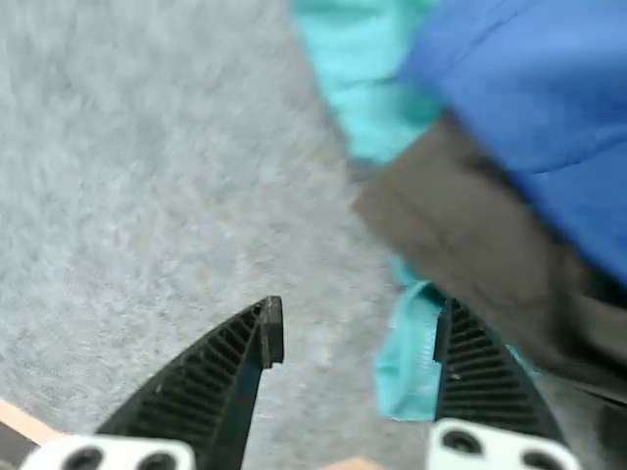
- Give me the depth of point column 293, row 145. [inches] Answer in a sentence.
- The estimated depth of point column 293, row 145 from the camera is 8.7 in.
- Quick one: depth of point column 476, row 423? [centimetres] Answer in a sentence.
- The range from the camera to point column 476, row 423 is 7.9 cm.
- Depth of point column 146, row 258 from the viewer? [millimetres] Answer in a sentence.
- From the lens, point column 146, row 258 is about 232 mm away.
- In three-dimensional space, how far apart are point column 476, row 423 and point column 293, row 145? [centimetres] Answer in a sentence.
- A straight line from point column 476, row 423 to point column 293, row 145 would be 16.4 cm long.
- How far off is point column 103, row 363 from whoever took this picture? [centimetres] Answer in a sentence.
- From where the picture was taken, point column 103, row 363 is about 24.3 cm away.
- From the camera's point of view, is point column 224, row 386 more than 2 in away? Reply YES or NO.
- YES.
